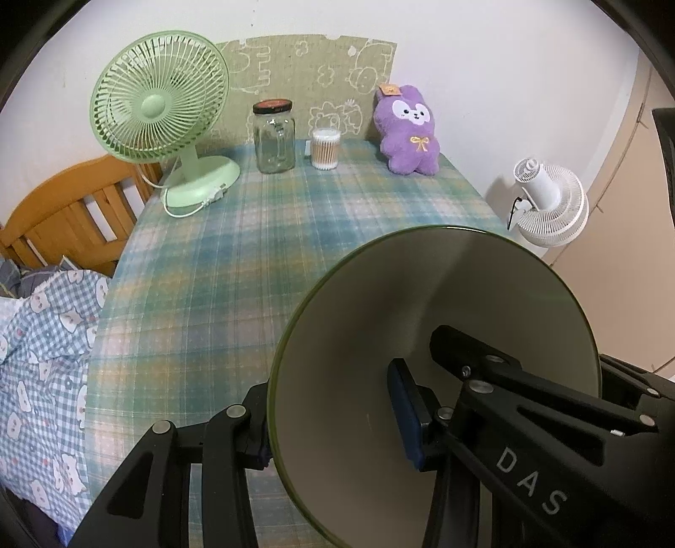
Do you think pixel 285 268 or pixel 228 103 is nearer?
pixel 285 268

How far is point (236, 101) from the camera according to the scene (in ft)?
1.346

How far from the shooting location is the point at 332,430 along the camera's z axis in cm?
9.2

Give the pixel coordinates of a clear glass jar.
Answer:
(274, 139)

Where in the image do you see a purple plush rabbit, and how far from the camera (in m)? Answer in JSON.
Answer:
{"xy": [411, 130], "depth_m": 0.432}

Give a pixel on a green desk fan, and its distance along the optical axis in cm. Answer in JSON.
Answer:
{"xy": [162, 112], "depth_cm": 21.4}

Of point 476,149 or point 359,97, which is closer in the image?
point 359,97

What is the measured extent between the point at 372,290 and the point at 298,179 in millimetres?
409

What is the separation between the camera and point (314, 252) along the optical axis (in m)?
0.342

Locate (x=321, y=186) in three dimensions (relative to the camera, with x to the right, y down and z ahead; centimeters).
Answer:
(-3.4, -19.4, 43.5)

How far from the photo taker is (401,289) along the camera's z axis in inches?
4.41

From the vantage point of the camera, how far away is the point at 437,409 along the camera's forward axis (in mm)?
77

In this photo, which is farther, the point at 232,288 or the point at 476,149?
the point at 476,149

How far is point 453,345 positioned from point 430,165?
49.4cm

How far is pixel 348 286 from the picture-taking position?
0.318 ft

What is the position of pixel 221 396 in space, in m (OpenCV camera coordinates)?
(-0.120, 0.102, 0.227)

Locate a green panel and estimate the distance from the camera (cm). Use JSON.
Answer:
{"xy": [312, 80], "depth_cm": 40.8}

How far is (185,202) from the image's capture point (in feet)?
1.268

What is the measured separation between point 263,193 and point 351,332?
0.387 metres

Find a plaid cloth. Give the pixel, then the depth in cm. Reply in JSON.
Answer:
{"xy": [262, 261], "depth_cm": 32.6}

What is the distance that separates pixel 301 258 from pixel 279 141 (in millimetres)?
237

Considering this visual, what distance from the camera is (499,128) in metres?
0.539
